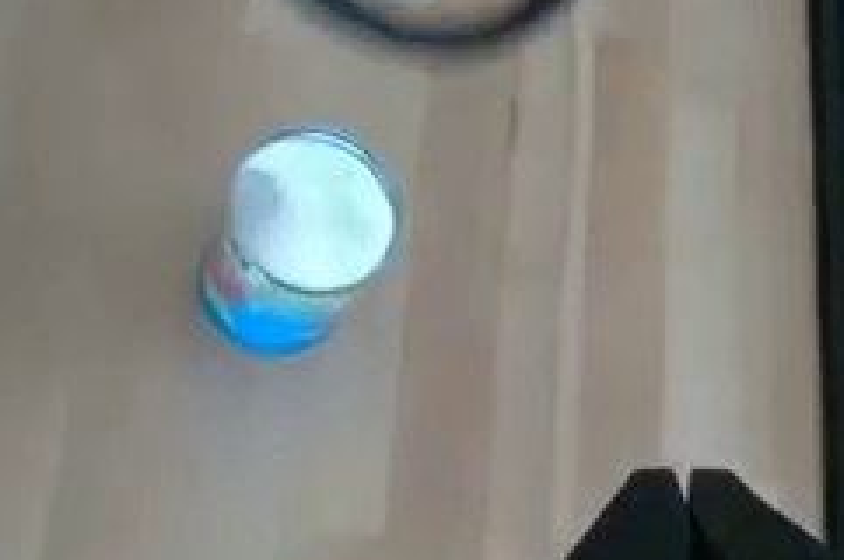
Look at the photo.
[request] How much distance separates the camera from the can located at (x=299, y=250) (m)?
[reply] 0.437 metres.
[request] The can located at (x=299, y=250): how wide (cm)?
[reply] 6.1 centimetres.
